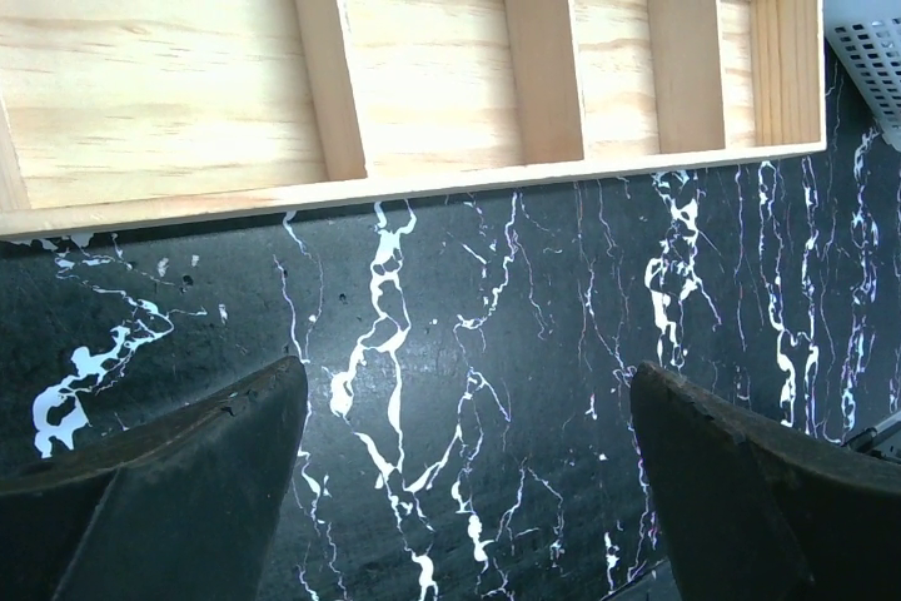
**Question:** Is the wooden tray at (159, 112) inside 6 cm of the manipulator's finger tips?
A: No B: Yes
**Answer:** A

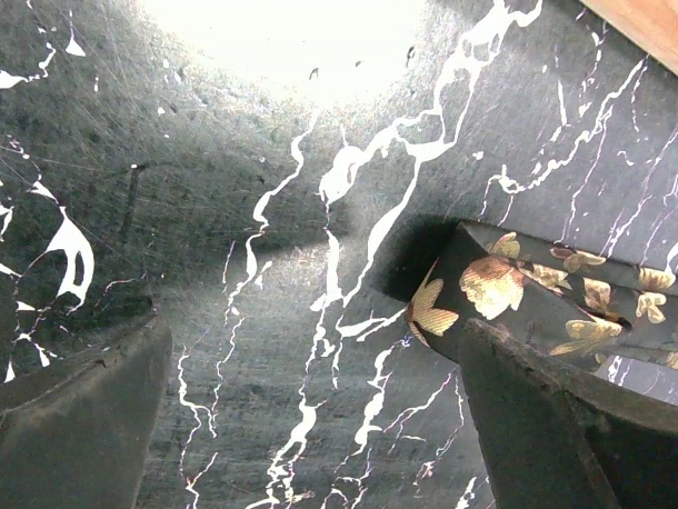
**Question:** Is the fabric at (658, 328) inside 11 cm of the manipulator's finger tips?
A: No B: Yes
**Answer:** A

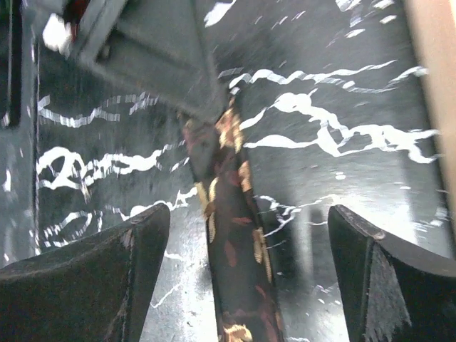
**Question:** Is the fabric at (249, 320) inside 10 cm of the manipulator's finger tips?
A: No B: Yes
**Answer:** B

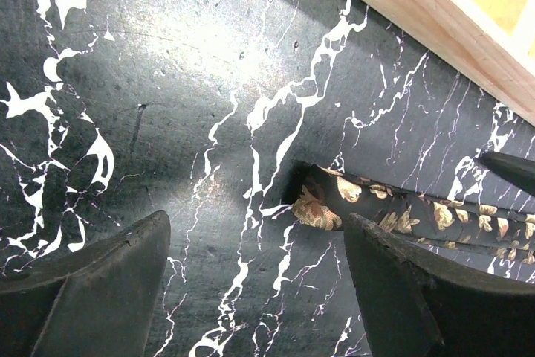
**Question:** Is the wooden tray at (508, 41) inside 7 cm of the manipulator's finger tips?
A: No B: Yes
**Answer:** A

